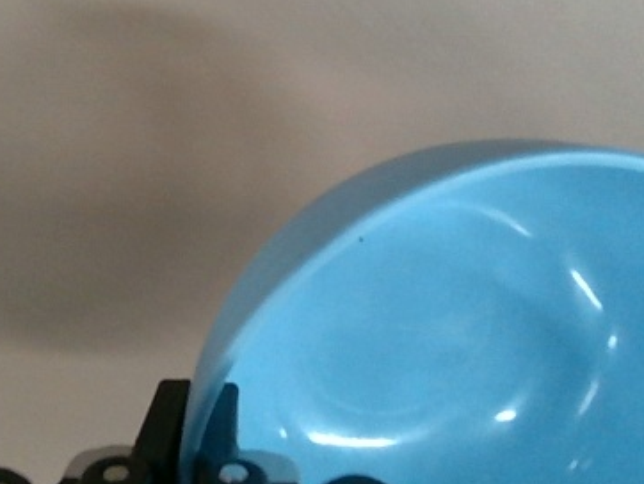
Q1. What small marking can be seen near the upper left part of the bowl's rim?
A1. There is a tiny dark speck.

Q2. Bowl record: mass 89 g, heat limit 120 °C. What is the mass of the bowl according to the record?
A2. The bowl's mass is 89 g.

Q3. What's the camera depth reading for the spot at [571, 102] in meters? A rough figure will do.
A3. 0.29m.

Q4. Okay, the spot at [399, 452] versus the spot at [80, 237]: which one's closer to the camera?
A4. The spot at [399, 452].

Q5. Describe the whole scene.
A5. A glossy light blue bowl fills much of the right side of the view, with its inside facing the camera. Black gripper fingers sit on either side of its rim near the bottom left. The background is a plain beige-grey surface with a soft, darker shadow on the left.

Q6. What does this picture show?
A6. A shiny blue bowl, partly out of frame, is held at its rim by a black gripper in front of a plain, pale surface.

